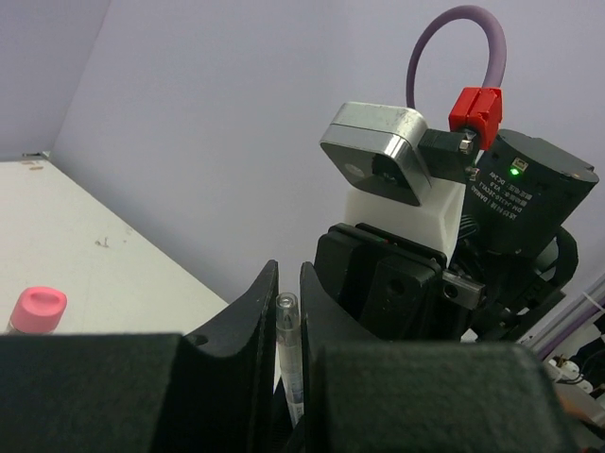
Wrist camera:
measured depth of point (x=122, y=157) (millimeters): 790
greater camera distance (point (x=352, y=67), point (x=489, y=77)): point (x=352, y=67)
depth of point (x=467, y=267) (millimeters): 219
